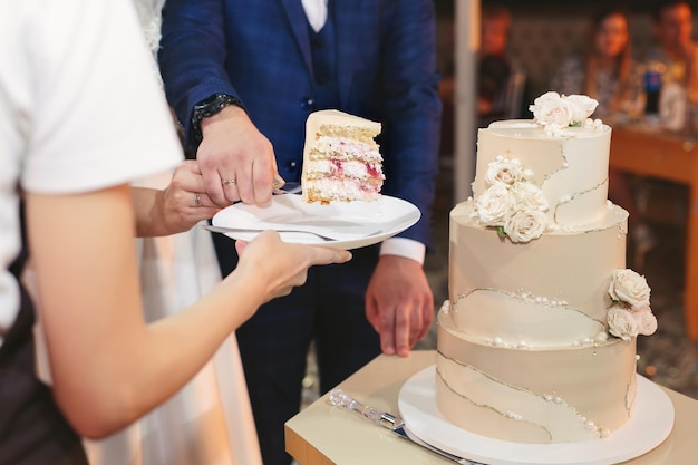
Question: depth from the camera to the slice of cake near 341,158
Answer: 142.6 cm from the camera.

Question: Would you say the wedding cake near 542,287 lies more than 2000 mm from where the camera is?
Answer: No.

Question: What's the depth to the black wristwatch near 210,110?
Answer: About 144.8 cm.

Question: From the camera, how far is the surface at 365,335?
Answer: Roughly 174.2 cm.

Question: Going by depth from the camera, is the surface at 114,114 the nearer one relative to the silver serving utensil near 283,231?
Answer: Yes.

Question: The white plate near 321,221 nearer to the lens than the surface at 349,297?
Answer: Yes.

